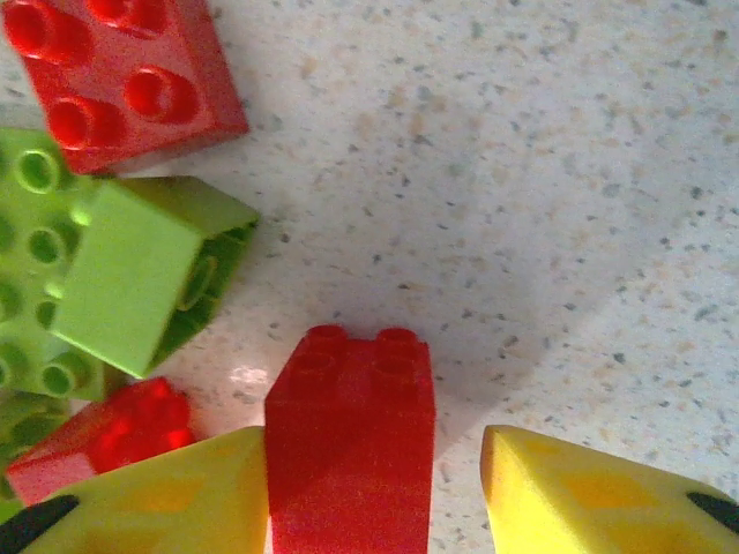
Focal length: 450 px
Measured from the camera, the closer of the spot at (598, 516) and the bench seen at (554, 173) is the spot at (598, 516).
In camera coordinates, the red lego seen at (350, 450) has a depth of 8 centimeters.
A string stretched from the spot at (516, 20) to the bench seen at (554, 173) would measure 3 centimeters.
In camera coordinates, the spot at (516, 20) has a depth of 9 centimeters.
